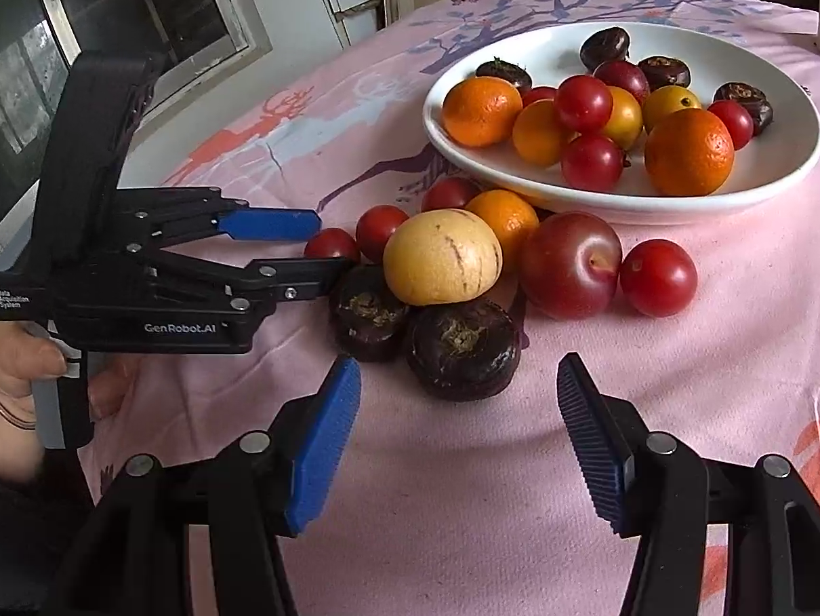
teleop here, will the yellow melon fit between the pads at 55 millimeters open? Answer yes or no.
Yes.

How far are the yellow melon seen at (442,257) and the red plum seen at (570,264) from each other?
44 millimeters.

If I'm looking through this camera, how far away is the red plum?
141 millimeters.

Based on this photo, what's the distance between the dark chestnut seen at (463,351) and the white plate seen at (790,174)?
160 millimeters.

